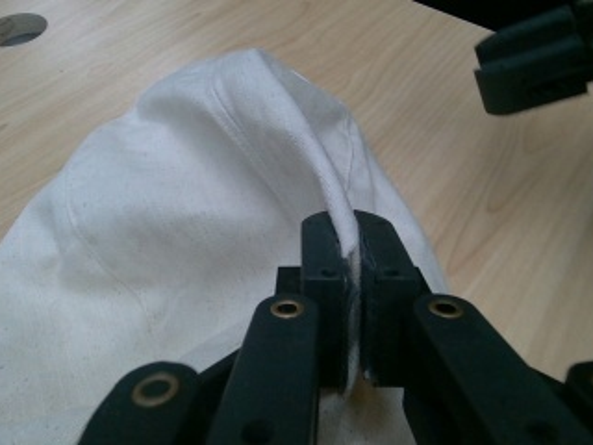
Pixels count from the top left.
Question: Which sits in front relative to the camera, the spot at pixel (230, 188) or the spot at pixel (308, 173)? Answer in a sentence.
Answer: Between the spot at pixel (230, 188) and the spot at pixel (308, 173), the one closer to the camera is the spot at pixel (308, 173).

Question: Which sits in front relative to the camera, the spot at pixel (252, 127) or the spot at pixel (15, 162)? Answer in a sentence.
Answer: Between the spot at pixel (252, 127) and the spot at pixel (15, 162), the one closer to the camera is the spot at pixel (252, 127).

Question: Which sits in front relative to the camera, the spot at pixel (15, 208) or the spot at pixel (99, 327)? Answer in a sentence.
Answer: Between the spot at pixel (15, 208) and the spot at pixel (99, 327), the one closer to the camera is the spot at pixel (99, 327).

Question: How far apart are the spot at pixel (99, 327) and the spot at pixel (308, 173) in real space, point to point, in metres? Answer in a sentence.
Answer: The 3D distance between the spot at pixel (99, 327) and the spot at pixel (308, 173) comes to 0.115 meters.

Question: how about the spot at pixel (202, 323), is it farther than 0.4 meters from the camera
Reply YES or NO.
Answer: NO

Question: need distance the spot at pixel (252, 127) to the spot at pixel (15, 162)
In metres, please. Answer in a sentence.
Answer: The distance from the spot at pixel (252, 127) to the spot at pixel (15, 162) is 0.180 meters.

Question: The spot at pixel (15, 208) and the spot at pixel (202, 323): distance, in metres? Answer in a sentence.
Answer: Measured in 3D, the distance from the spot at pixel (15, 208) to the spot at pixel (202, 323) is 0.139 meters.

